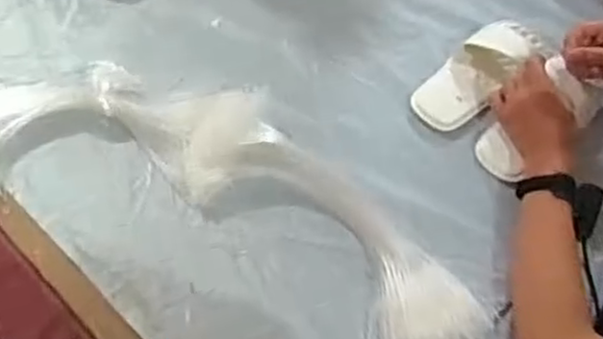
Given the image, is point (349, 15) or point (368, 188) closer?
point (368, 188)

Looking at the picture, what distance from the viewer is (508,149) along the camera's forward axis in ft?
2.896

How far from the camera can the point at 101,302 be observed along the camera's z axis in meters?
0.783

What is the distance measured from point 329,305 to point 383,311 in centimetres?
6.1

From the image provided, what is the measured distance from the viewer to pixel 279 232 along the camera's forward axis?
823 mm

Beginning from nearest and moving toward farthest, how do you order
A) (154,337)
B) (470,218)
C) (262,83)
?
(154,337) → (470,218) → (262,83)

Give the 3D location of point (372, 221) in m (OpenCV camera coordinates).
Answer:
(0.085, 0.062, 0.833)

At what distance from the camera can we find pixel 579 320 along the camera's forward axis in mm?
759

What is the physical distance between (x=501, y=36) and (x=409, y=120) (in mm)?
171

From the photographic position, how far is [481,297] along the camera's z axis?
0.828 meters

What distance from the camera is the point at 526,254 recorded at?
0.808 metres

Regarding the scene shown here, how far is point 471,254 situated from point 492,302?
61mm

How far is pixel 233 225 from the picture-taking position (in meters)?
0.829

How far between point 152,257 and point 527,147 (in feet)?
1.555

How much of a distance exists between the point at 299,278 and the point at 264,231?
7.0 centimetres

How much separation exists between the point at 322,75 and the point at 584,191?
362 millimetres

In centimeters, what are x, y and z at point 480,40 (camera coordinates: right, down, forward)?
(24.2, -17.5, 94.7)

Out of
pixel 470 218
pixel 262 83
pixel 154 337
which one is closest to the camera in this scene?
pixel 154 337

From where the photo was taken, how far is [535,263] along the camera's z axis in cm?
79.8

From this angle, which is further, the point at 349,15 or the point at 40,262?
the point at 349,15

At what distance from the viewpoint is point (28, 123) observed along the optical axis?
86.5 centimetres

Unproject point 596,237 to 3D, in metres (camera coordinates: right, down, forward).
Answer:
(0.356, 0.082, 0.847)
